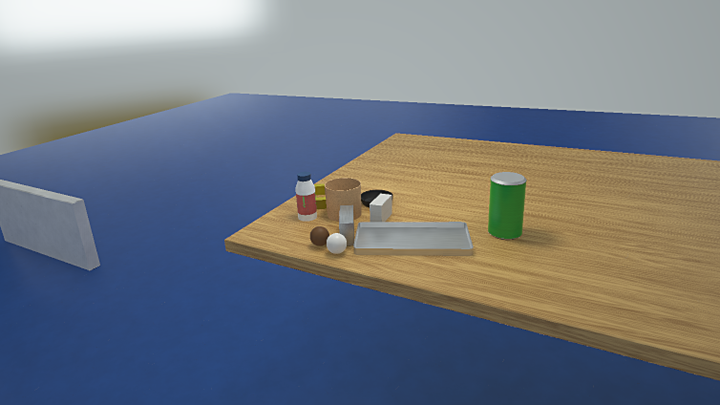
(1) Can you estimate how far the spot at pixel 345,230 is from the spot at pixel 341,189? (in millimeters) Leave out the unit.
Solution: 192
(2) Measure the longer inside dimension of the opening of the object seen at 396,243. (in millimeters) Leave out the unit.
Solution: 221
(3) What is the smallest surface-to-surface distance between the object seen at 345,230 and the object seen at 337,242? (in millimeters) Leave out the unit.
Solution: 6
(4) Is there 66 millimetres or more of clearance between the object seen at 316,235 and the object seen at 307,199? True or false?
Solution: true
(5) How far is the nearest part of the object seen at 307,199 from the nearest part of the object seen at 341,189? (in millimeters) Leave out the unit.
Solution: 22
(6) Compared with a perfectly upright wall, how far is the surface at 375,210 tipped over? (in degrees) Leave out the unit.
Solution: 1
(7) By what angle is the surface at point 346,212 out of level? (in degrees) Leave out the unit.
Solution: 0
